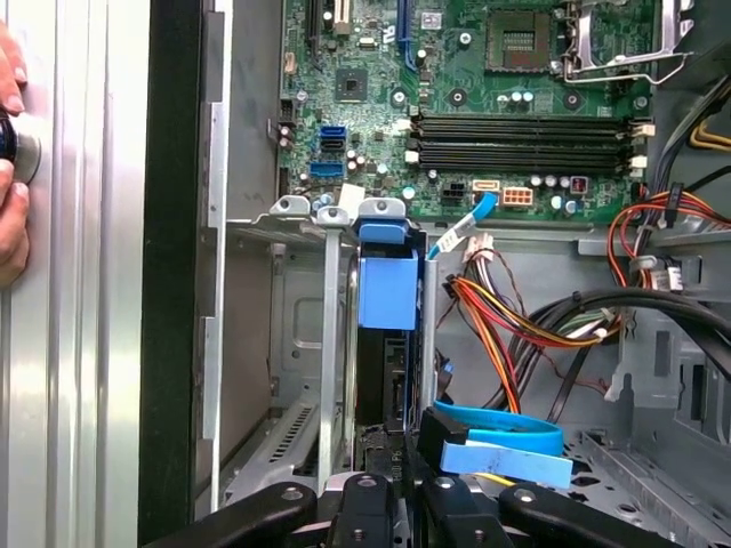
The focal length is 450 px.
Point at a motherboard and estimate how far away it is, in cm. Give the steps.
Location: (430, 103)
Edges: (281, 105), (649, 112)
Span in the image = √((649 − 281)² + (112 − 105)²) = 368 px
True span ≈ 24.2 cm
Depth = focal length × true span ÷ span in the image = 450 × 24.2 ÷ 368 = 29.6 cm
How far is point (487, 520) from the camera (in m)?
0.089
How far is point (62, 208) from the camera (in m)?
0.342
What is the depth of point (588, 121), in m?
0.291
